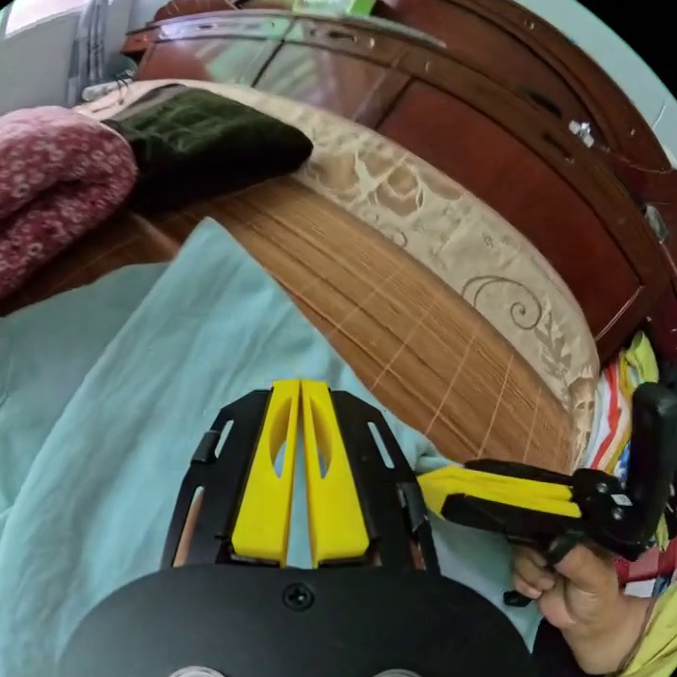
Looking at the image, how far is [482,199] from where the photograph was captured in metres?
0.474

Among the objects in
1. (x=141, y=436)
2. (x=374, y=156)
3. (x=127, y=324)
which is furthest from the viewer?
(x=374, y=156)

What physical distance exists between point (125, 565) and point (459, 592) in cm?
19.4

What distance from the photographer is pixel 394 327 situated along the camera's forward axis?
12.66 inches

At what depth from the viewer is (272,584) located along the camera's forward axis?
1.50 inches

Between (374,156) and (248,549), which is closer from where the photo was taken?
(248,549)

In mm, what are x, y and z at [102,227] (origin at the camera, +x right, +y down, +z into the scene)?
(-287, -159, 243)

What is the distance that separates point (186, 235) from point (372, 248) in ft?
0.848

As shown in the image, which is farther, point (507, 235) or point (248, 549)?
point (507, 235)

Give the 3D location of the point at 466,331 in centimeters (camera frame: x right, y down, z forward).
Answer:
(18.7, -1.5, 37.6)

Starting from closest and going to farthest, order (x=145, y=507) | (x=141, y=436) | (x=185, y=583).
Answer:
(x=185, y=583) → (x=145, y=507) → (x=141, y=436)

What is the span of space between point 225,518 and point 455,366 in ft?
1.070

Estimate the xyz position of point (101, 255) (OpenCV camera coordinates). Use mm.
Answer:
(-272, -115, 233)

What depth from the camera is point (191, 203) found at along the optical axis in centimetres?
32.5

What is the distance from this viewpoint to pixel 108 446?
0.131 metres

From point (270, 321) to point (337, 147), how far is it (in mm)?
450

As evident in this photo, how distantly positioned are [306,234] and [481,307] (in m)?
0.296

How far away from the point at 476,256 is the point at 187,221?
1.484ft

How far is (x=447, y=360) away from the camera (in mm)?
326

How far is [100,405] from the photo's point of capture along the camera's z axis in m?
0.142

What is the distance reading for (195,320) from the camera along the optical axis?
20.7 cm

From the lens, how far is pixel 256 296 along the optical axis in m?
0.230

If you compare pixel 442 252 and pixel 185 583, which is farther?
pixel 442 252
